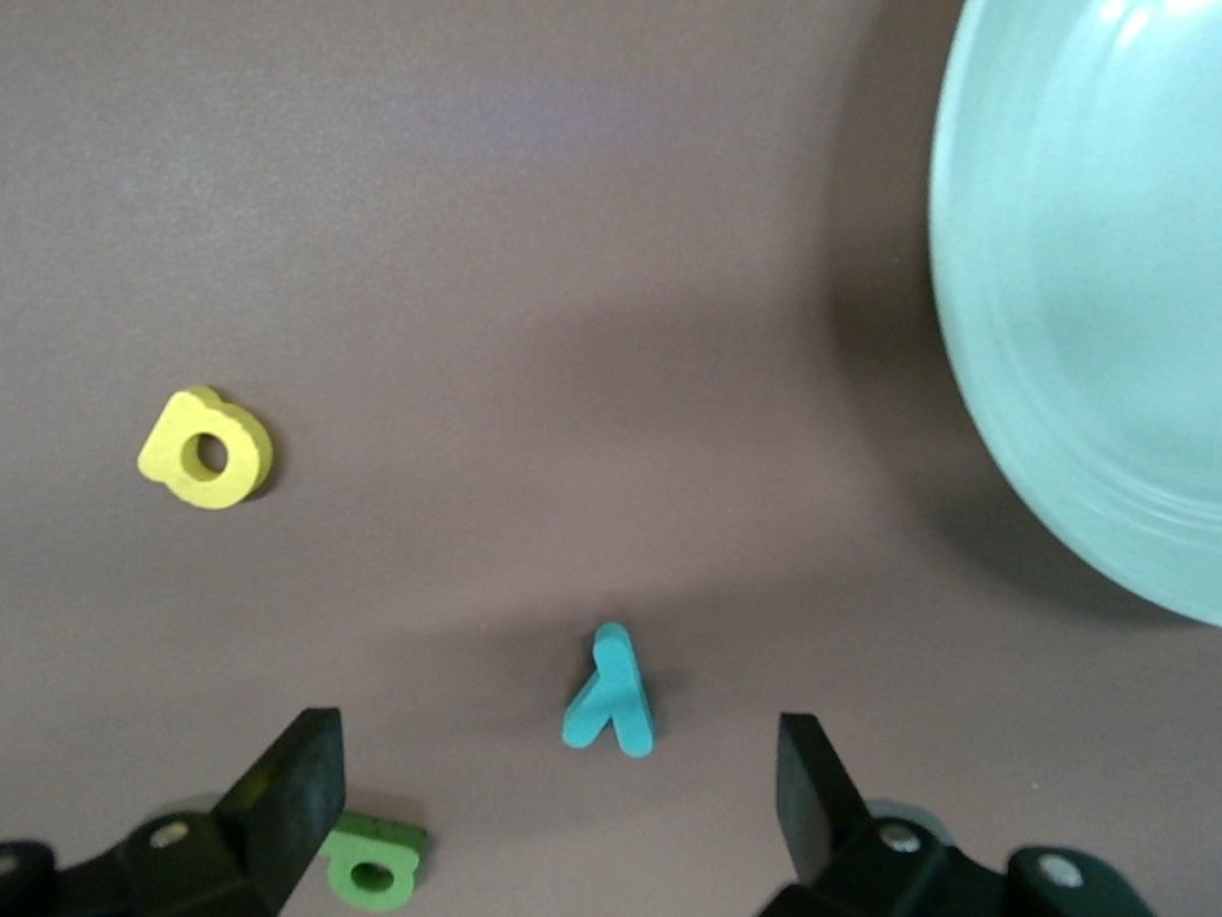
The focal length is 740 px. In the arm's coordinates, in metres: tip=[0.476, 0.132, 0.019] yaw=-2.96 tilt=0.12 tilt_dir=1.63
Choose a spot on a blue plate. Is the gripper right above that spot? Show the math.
Blue plate: pixel (1075, 190)
Going straight down, the gripper lands at: (574, 667)
Offset right in the image ≈ 0.109 m
Offset up in the image ≈ 0.114 m
Image right, in the arm's axes = (cos(yaw), sin(yaw)) = (cos(-2.96), sin(-2.96)) = (-0.984, -0.181)
Image up, in the arm's axes = (-sin(yaw), cos(yaw)) = (0.181, -0.984)
Move = offset right × image right + offset up × image up = 0.109 × (-0.984, -0.181) + 0.114 × (0.181, -0.984) = (-0.087, -0.132) m
New position = tip + move = (0.476, 0.132) + (-0.087, -0.132) = (0.389, 0.000) m
Length of the move = √((-0.087)² + (-0.132)²) = 0.158 m
Lined up (within 0.02 m)? 0.158 ≥ 0.02, so no
